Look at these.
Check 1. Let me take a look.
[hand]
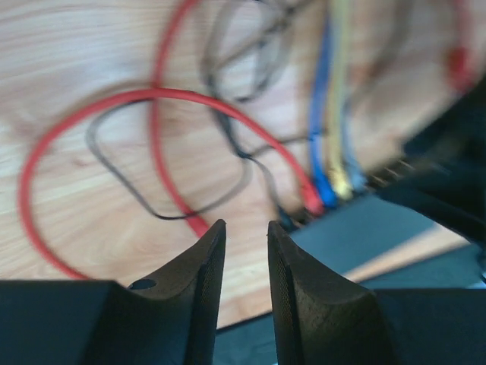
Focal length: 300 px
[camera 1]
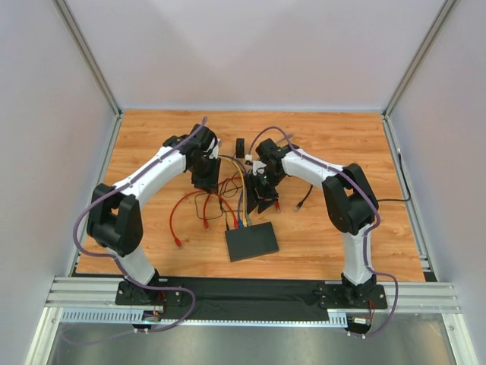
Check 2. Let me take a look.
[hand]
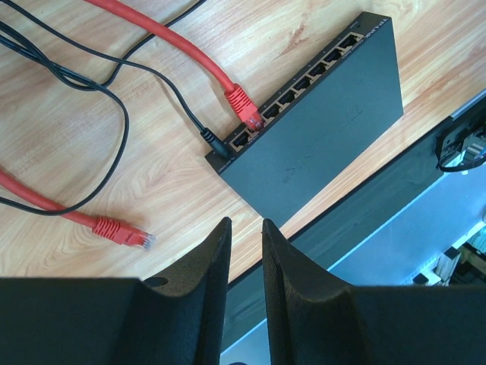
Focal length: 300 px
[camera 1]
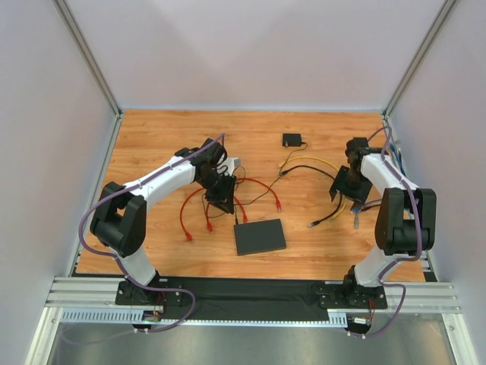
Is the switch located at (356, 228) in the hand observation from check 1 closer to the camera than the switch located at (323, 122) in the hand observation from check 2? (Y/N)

N

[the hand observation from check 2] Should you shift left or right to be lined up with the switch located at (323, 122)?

right

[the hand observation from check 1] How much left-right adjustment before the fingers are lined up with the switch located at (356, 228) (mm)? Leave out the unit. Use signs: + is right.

+108

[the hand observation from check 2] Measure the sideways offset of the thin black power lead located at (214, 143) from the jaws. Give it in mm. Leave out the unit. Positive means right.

-22

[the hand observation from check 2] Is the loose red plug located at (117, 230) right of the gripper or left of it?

left

